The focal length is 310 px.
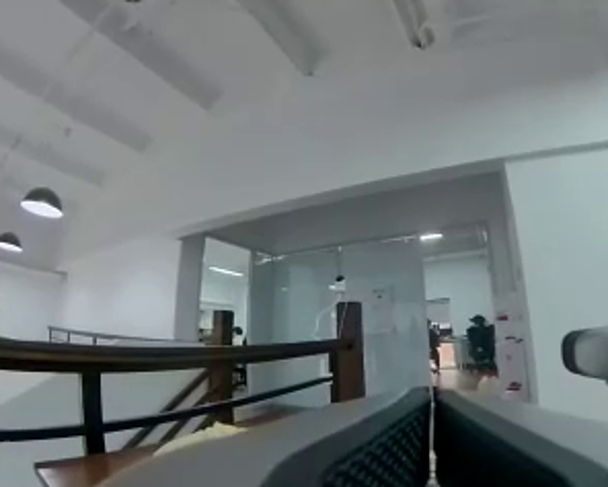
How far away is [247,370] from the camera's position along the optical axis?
17.028ft

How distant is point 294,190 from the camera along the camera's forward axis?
2.838 meters

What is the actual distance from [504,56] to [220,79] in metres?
3.100

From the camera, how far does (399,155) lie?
2.298 metres

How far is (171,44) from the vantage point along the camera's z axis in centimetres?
316.1

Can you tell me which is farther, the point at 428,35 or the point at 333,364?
the point at 428,35

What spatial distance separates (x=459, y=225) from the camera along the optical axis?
3.788m

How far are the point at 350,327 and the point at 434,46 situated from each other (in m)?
2.548

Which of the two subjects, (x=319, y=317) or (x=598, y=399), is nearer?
(x=598, y=399)

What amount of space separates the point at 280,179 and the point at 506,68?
7.256 ft

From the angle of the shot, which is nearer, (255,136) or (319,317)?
(255,136)

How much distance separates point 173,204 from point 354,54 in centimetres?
274.2

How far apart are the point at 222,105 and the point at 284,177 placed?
1.729 metres

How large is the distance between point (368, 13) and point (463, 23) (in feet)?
2.932

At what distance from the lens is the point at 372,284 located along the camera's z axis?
4.497 meters

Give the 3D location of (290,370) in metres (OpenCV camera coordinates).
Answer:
(-0.277, 1.941, 4.792)

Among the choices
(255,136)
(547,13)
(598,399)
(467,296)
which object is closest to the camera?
(598,399)

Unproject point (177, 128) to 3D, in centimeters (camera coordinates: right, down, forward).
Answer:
(-185.0, -158.0, 449.0)

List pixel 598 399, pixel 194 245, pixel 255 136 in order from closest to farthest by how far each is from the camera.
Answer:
pixel 598 399, pixel 255 136, pixel 194 245

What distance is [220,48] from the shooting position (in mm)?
3157

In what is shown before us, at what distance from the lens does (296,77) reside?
327.7 centimetres

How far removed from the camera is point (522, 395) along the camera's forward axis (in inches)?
87.51

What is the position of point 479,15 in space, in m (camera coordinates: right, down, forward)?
(1.222, -1.855, 1.852)
